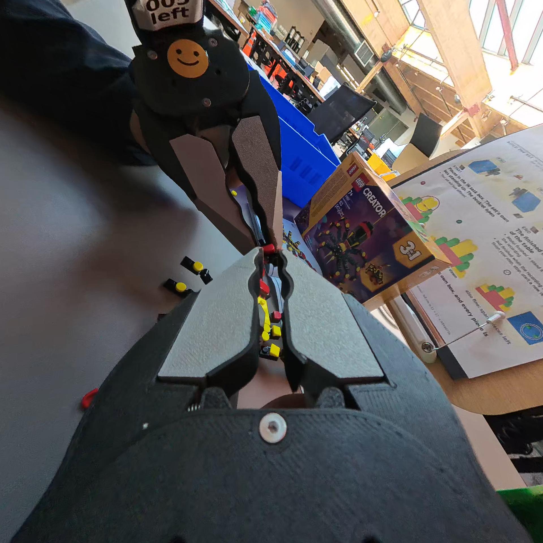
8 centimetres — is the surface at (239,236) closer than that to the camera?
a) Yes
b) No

b

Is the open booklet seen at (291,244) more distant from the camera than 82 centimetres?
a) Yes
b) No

b

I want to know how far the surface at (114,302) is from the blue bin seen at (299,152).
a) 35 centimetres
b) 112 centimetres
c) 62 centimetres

a

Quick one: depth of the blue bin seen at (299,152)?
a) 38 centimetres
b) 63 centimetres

a

